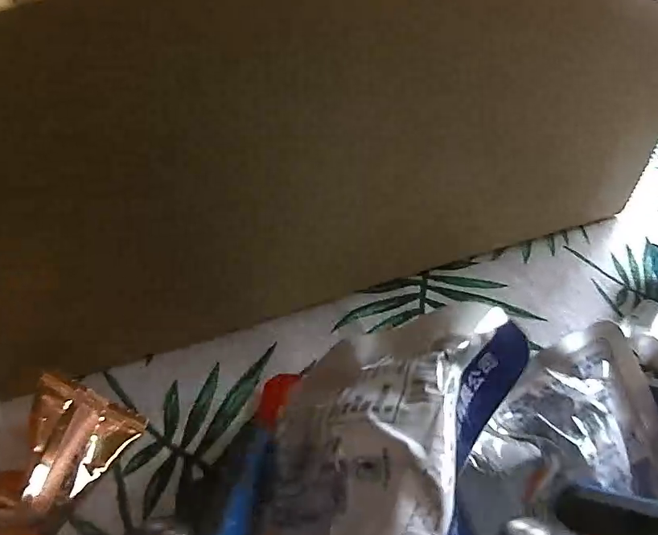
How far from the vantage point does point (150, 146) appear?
10.5 centimetres

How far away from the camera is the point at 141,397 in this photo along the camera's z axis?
0.149m

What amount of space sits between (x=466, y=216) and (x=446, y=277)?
1.15 inches

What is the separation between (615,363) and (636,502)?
0.052 m

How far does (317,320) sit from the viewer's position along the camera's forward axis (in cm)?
17.6

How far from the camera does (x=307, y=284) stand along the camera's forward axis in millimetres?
168

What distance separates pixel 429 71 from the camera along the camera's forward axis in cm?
12.0

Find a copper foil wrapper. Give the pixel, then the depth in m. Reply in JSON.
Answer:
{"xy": [66, 458], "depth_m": 0.116}

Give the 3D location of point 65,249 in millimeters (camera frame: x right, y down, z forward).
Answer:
(-67, -6, 113)

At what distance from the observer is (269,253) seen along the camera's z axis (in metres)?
0.148

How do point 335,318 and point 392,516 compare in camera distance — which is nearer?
point 392,516

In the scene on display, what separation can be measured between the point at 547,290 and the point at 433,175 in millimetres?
81

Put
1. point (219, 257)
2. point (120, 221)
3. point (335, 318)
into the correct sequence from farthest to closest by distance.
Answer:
point (335, 318)
point (219, 257)
point (120, 221)

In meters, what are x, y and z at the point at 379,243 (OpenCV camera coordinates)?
(0.017, -0.008, 0.167)

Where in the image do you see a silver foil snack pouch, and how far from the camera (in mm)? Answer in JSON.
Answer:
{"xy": [363, 483], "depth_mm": 88}

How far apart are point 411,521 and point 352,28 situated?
4.08 inches

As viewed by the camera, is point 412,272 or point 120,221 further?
point 412,272

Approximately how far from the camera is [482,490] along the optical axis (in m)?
0.087

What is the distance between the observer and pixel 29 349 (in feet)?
0.430

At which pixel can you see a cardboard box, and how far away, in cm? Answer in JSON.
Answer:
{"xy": [259, 137], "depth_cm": 11.6}
